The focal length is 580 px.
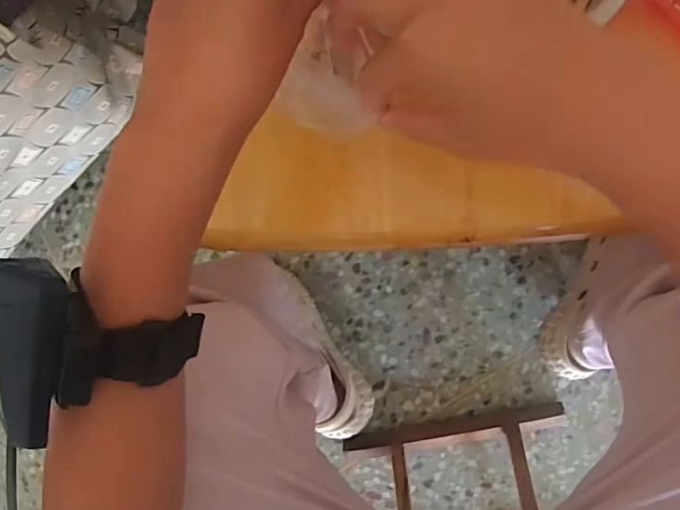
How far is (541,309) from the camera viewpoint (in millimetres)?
777

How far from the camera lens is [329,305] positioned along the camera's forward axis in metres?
0.822

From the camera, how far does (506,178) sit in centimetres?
35.3

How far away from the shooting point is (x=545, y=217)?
1.146 ft

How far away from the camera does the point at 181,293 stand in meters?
0.239

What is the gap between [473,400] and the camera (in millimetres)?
787

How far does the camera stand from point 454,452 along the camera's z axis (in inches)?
31.41

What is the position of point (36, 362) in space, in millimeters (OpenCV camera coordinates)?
(-115, 37, 190)

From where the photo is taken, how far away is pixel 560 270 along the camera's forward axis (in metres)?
0.780

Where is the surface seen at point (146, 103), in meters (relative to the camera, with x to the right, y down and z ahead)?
(-0.081, -0.063, 0.223)

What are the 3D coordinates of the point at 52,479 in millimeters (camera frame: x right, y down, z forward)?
(-137, 99, 228)

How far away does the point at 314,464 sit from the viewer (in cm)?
38.7
